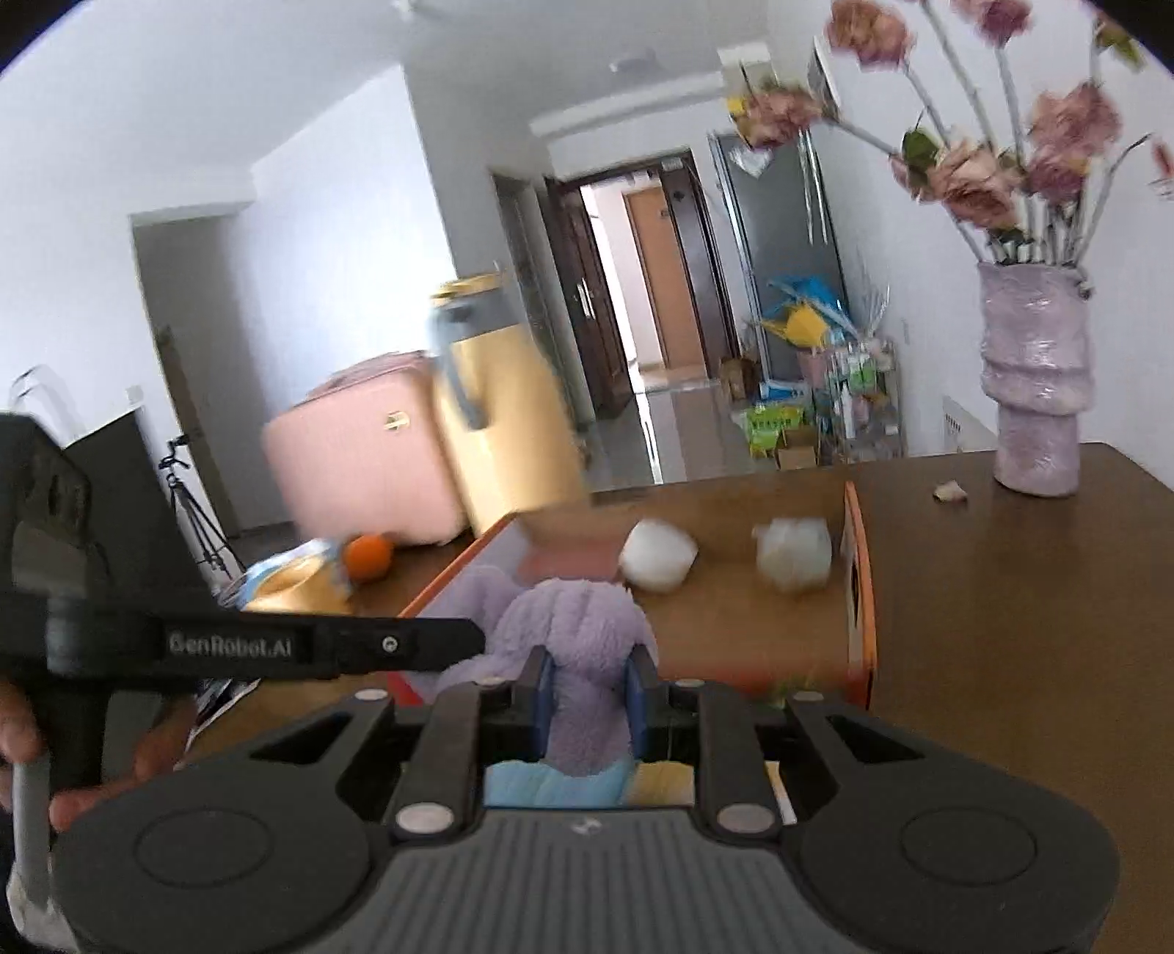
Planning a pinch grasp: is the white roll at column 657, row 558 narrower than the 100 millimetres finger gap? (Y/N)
Y.

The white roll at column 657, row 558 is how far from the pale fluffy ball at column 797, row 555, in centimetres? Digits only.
11.8

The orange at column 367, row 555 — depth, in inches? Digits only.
25.8

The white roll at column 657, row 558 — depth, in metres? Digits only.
0.460

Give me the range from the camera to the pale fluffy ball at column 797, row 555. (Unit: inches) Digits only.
16.0

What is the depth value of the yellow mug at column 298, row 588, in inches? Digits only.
20.3

